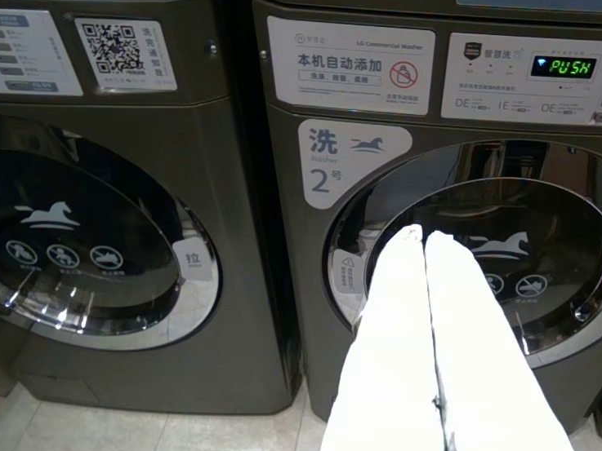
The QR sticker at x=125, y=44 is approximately 94 mm in width.
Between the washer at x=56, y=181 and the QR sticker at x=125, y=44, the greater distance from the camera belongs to the washer.
